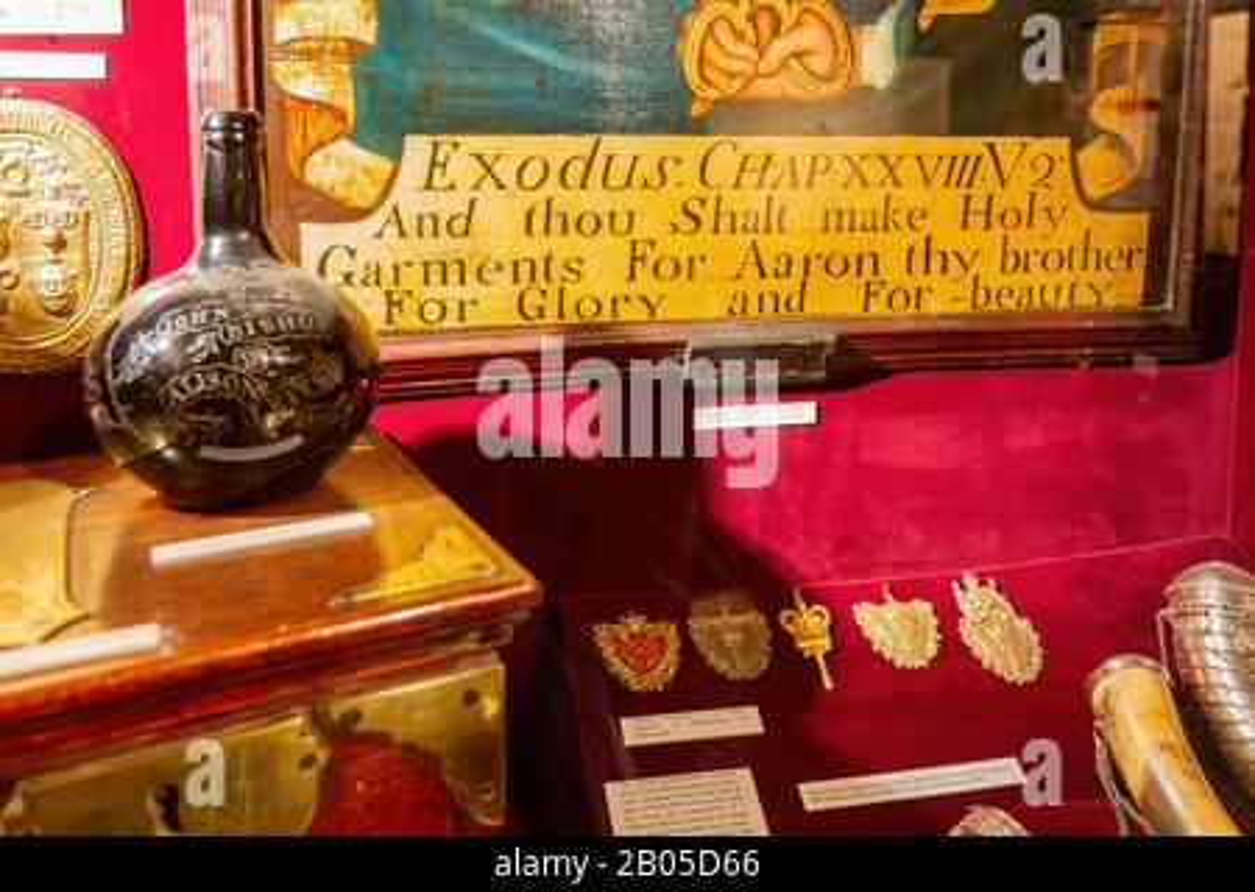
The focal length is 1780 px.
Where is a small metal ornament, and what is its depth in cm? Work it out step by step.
Position in the image: (997, 631)
Edges: (963, 575), (1033, 681)
Apparent size = √((1033 - 963)² + (681 - 575)²) = 127 px
Physical size ≈ 8.5 cm
Distance = focal length × physical size / apparent size = 1780 × 8.5 / 127 = 119.1 cm
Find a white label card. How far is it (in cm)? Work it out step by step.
Position in the image: (910, 784)
Edges: (801, 795), (1022, 770)
Apparent size = √((1022 - 801)² + (795 - 770)²) = 222 px
Physical size ≈ 13.7 cm
Distance = focal length × physical size / apparent size = 1780 × 13.7 / 222 = 109.8 cm
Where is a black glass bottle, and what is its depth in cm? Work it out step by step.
Position in the image: (232, 355)
Edges: (218, 505), (252, 112)
Apparent size = √((252 - 218)² + (505 - 112)²) = 394 px
Physical size ≈ 18.9 cm
Distance = focal length × physical size / apparent size = 1780 × 18.9 / 394 = 85.4 cm
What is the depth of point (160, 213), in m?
1.028
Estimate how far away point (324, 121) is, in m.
1.047
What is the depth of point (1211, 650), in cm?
106.9
